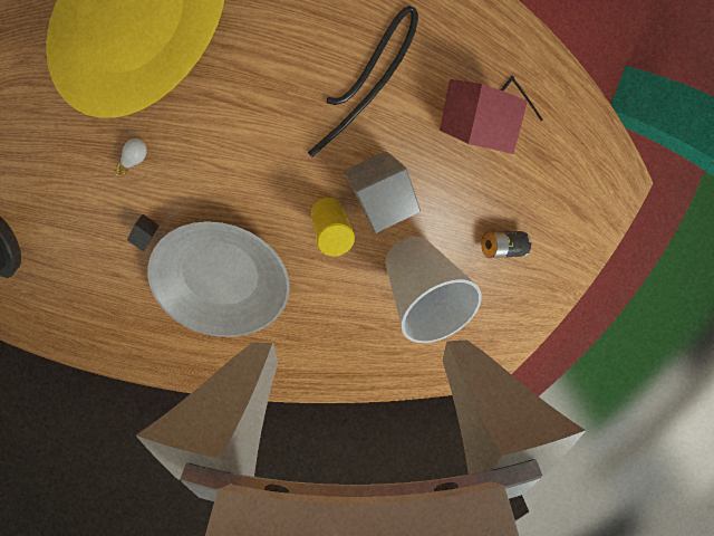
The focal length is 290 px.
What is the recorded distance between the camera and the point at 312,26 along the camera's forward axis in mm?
166

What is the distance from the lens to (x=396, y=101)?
0.718 ft

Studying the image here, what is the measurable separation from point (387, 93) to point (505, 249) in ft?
0.723

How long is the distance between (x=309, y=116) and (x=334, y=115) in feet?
0.067

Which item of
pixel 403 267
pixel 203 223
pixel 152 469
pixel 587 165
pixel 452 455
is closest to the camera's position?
pixel 203 223

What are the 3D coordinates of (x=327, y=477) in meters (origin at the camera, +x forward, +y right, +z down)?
(0.459, -0.058, 0.407)

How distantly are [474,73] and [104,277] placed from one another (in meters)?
0.449

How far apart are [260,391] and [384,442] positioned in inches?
23.89

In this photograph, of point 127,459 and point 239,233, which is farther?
point 127,459

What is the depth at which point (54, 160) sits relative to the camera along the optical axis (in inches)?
6.11

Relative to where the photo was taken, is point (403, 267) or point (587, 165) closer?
point (403, 267)

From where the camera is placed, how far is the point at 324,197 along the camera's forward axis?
26.2 centimetres

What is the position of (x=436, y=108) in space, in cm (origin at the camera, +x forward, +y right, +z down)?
(22.9, 7.3, -14.5)

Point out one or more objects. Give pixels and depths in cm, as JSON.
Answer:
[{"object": "cup", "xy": [422, 276], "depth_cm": 25.1}, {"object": "cylinder", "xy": [331, 227], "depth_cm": 22.2}, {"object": "cube", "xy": [142, 232], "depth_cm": 21.3}, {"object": "bulb", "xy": [131, 155], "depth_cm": 17.0}, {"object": "plate", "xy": [218, 279], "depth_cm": 28.4}, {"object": "block", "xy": [383, 190], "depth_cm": 21.5}]

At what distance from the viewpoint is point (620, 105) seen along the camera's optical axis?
36.27 inches

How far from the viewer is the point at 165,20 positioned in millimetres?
127

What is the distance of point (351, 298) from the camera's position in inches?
13.75

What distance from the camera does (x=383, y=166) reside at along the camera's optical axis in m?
0.224
